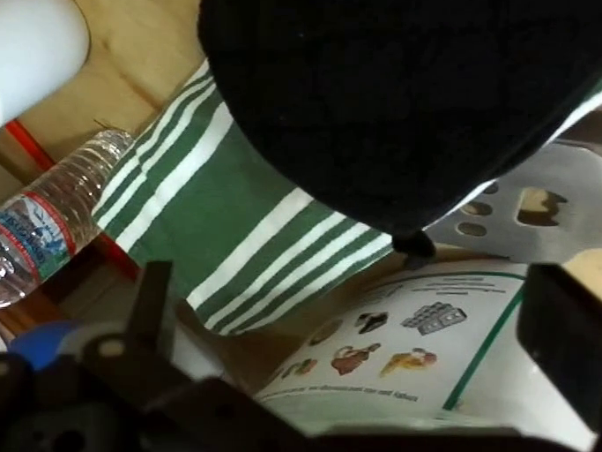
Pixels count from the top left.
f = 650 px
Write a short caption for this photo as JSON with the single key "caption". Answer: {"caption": "A striped cloth partly covered by a dark object, with a clear bottle and other household items around it"}
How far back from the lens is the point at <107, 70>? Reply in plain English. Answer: Approximately 48.8cm.
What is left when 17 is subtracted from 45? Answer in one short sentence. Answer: Subtracting 17 from 45 leaves 28.
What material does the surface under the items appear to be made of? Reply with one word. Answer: Wood
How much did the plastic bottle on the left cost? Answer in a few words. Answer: Can't tell from the photo
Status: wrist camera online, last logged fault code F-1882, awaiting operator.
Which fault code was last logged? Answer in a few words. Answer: F-1882
